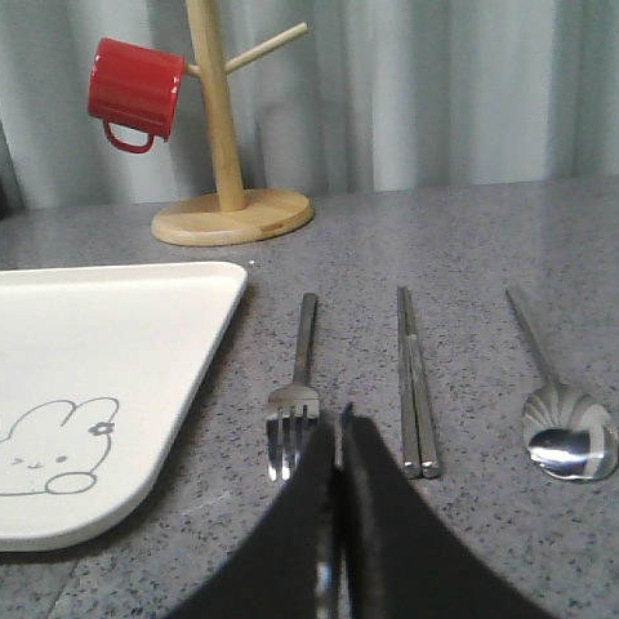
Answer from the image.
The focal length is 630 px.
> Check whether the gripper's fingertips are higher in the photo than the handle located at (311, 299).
no
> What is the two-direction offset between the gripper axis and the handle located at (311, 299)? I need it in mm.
left by 18 and down by 77
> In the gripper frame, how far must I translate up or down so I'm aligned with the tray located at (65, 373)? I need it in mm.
down by 91
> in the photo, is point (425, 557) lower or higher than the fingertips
lower
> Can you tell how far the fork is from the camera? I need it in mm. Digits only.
282
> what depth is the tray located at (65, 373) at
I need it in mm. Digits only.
348
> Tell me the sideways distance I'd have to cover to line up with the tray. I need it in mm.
left by 150
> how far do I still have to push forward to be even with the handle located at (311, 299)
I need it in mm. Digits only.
287
